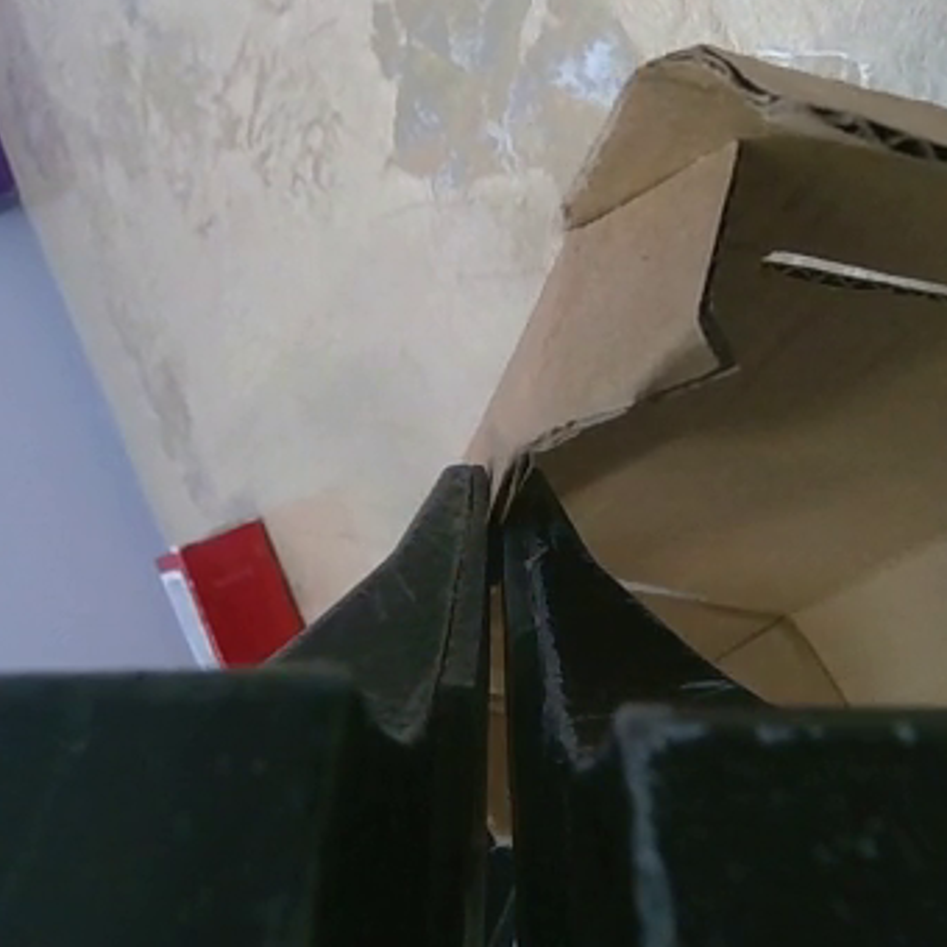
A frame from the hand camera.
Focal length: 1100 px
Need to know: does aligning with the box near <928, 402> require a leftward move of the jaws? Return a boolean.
false
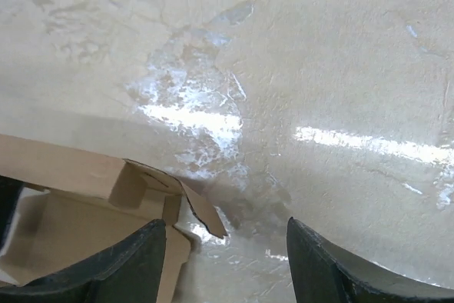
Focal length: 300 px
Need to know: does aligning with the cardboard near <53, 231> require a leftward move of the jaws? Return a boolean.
true
